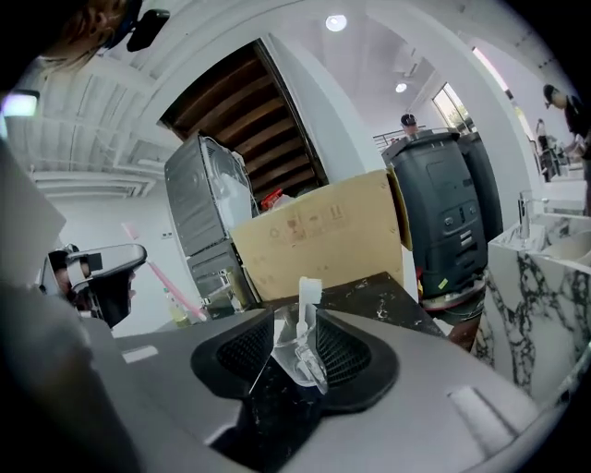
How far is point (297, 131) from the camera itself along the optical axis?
59.32 inches

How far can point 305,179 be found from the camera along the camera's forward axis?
2.11 m

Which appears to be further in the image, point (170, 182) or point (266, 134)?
point (266, 134)

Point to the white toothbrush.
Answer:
(309, 297)

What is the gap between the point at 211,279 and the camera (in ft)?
2.85

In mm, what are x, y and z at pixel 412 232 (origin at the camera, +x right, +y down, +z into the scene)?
(663, -35, 658)

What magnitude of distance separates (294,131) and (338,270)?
1832mm

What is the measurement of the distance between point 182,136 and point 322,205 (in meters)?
1.94

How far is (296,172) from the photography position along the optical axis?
209.0cm

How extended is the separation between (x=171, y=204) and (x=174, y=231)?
1.69 meters

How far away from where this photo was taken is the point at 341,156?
80.6cm

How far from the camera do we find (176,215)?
0.86 metres

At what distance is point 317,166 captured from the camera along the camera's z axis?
2.04m

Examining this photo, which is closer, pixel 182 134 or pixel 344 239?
pixel 344 239

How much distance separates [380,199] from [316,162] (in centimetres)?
197.8

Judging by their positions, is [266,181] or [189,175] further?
[266,181]

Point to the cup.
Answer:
(300,346)

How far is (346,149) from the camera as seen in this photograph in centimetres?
63.2

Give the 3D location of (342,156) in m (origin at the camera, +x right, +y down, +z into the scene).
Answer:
(0.293, -0.515, 0.780)
